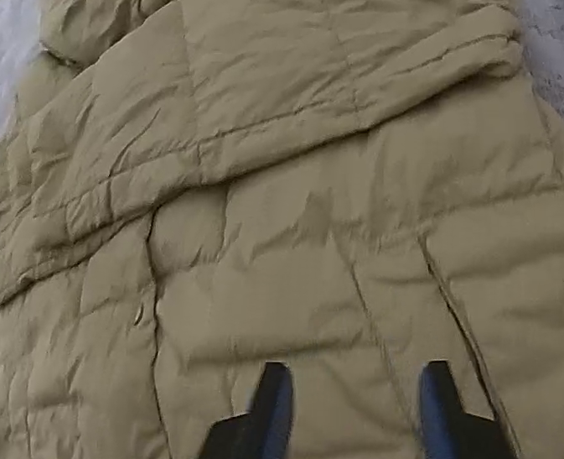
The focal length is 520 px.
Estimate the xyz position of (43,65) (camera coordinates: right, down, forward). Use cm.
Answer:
(-25.0, -16.9, 48.0)

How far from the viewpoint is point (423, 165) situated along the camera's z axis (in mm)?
252

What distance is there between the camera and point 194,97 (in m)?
0.320

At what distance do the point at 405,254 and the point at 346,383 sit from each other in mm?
70

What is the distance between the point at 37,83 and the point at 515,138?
455 mm

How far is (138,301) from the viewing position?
1.129 ft

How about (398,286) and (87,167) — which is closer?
(398,286)

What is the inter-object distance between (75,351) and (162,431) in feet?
0.349

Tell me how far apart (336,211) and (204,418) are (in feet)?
0.461

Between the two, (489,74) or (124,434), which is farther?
(124,434)

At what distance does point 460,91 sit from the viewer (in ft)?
0.808

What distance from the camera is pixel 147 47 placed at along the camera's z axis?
35.9 centimetres

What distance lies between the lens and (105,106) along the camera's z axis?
376mm

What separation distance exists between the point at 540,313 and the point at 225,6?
0.868 feet

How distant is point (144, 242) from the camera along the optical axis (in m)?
0.346

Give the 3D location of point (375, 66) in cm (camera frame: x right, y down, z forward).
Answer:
(4.8, -8.7, 26.6)

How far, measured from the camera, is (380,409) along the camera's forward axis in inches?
9.22

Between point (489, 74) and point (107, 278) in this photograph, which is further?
point (107, 278)

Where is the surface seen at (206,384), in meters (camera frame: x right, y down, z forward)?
(-0.045, 0.089, 0.291)

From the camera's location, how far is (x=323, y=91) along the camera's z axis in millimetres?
277

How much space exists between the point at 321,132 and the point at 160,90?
0.128 m
